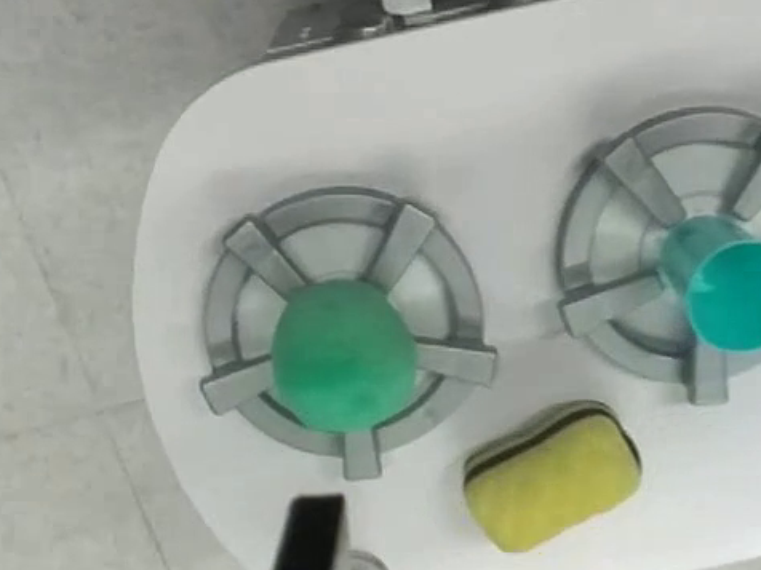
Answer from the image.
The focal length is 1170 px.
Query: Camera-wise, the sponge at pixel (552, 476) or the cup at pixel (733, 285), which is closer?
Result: The cup is nearer.
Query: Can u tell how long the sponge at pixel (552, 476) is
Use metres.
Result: I'd say 0.085 metres.
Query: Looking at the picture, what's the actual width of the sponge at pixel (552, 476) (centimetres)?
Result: 5.3 centimetres, roughly.
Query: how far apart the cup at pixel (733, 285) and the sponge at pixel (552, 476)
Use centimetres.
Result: Around 13.7 centimetres, point to point.
